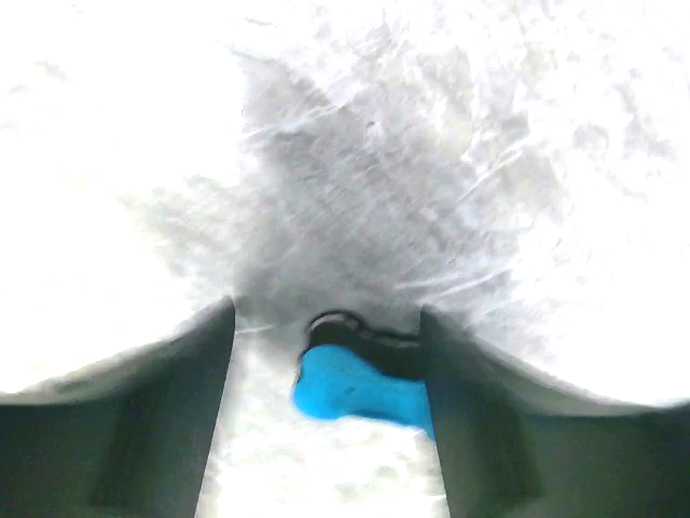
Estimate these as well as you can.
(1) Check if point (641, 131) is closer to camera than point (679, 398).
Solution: yes
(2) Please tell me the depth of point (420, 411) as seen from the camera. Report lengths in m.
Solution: 0.16 metres
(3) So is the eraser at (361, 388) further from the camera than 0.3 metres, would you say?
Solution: no
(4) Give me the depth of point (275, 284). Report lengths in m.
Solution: 0.15 metres
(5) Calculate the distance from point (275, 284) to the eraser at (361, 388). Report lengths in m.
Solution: 0.05 metres
